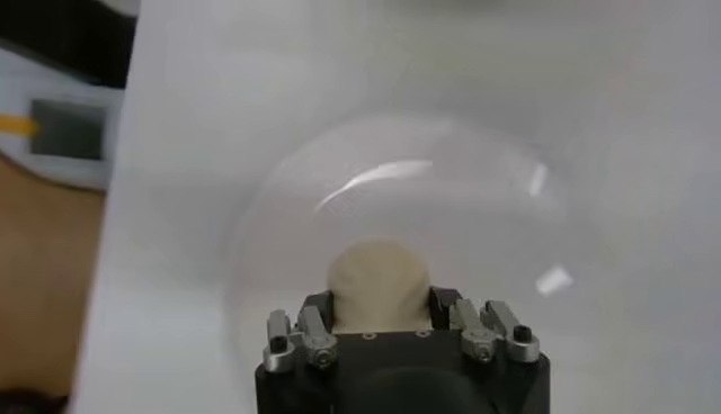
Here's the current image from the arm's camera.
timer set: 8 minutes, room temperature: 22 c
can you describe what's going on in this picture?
a black gripper with silver metal joints is at the bottom of the view, with a rounded beige item between its jaws. below it is a clear, shiny round piece on a white surface. off to the left there's a brown area and some blurry dark and pale things.
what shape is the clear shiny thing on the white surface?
it's round.
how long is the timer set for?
the timer is set for 8 minutes.
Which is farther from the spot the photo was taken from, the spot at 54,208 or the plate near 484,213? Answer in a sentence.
Of the pair the spot at 54,208 and the plate near 484,213, the one farther out is the spot at 54,208.
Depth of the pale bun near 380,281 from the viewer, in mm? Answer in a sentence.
Judging by eye, the pale bun near 380,281 is 217 millimeters from the camera.
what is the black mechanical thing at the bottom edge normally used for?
gripping and picking things up
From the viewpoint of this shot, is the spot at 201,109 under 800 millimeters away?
yes
